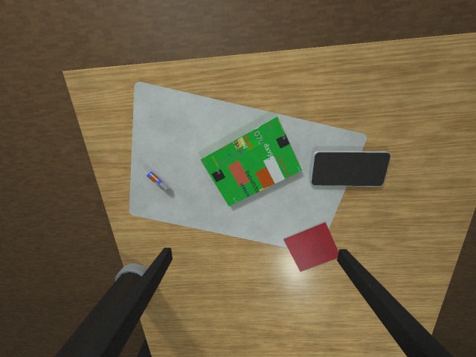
How far forward along the gripper's axis does the phone sit relative to the gripper's fingertips? A rough figure will do.
about 251 millimetres
how much up/down does the arm need to go, in the end effector's frame, to face the book straight on
A rough figure will do.
up by 10 millimetres
In the image from the wrist camera, what shift lines the gripper up on pixel (408, 137)? A rough figure will do.
right by 315 millimetres, up by 59 millimetres
On which side, left or right, of the fingers is the tile?
right
Please estimate how far the book lies ahead of the gripper tips along its pointing axis. A rough figure will do.
about 250 millimetres
For the fingers to point straight at pixel (265, 90), how much horizontal and vertical travel is needed? A rough figure will do.
right by 35 millimetres, up by 144 millimetres
Say whether the battery is left of the gripper.
yep
